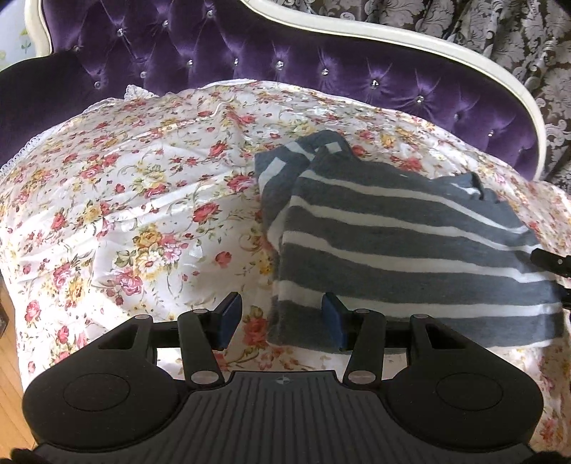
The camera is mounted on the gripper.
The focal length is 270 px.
Q: How far is the surface at (414, 178) beyond the surface at (202, 278) as seen from the camera? Report lengths in m. Tell me briefly.
A: Looks like 0.093 metres.
Q: What's the distance between the surface at (414, 178) and the surface at (127, 164)? Report lengths in m. Tell me briefly.
A: About 0.335 metres, straight-line.
Q: How far away does the surface at (89, 219) sit from the point where this was shot? Report lengths in m. Answer in a sentence.
A: I'd say 0.209 metres.
Q: Depth of the surface at (435, 139) minus depth of the surface at (127, 164)? Report lengths in m. Tell me briefly.
A: Around 0.118 metres, I think.
